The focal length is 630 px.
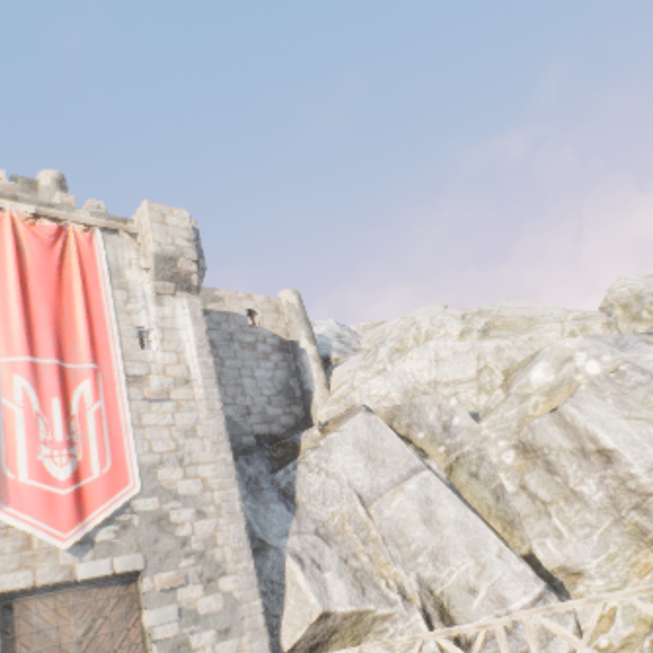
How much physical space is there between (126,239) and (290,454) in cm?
890

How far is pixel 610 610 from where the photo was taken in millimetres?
16928

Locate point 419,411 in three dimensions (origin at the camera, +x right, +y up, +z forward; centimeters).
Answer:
(362, -336, 2376)

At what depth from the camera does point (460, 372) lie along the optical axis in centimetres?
2450

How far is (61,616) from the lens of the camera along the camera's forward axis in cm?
1341

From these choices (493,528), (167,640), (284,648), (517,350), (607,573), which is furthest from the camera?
(517,350)

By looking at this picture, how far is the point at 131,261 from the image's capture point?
18967 mm

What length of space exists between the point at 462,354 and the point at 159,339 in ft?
39.9

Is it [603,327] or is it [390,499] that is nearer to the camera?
[390,499]

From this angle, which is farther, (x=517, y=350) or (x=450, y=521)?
(x=517, y=350)

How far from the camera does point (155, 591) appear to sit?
1460cm

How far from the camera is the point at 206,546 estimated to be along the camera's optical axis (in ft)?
52.1

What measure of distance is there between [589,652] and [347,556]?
40.3 feet

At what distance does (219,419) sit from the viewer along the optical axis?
1799 centimetres

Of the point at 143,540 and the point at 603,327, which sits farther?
the point at 603,327

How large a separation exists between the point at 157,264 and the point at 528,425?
13402 mm

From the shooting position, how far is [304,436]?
22300 mm

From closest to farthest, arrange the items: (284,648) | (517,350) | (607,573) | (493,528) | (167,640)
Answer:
1. (167,640)
2. (284,648)
3. (607,573)
4. (493,528)
5. (517,350)

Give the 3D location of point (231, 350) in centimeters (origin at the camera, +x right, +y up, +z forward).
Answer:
(-346, -101, 2348)

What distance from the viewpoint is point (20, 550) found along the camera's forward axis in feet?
44.1

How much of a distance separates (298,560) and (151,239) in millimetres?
10378

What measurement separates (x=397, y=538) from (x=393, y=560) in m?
0.76

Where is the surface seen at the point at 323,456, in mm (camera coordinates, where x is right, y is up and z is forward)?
(-62, -4541, 21262)
